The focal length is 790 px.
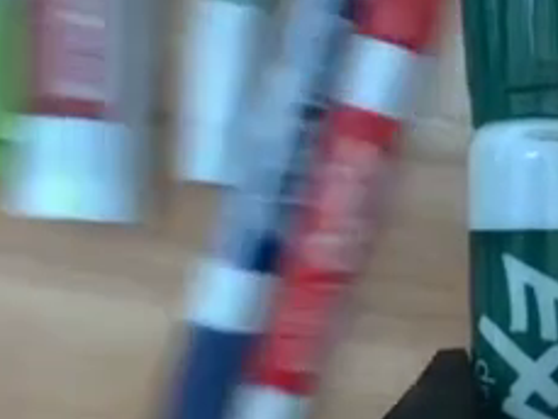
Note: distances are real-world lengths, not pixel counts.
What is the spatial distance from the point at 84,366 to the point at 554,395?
9.0cm

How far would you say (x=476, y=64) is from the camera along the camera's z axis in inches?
3.80

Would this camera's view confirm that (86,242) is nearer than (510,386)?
No

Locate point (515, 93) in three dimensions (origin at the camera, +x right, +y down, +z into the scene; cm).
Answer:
(2.8, -1.4, 9.3)

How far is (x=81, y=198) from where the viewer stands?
13.5 cm

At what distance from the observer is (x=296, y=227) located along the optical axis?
13.1 centimetres

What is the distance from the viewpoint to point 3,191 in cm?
15.4

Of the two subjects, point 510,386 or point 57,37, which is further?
point 57,37

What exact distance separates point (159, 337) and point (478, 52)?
7.9 centimetres

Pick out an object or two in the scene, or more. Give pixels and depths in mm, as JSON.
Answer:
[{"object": "dark green marker", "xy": [525, 288], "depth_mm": 89}]

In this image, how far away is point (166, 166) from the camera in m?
0.147

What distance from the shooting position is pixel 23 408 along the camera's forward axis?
0.152 meters

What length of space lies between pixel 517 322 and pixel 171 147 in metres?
0.077

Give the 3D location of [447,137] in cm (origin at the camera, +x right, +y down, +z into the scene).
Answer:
(2.9, -1.2, 13.4)

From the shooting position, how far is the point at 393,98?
12.9 centimetres

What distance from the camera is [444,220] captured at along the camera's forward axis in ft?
0.440

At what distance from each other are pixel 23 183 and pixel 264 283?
4.1 centimetres
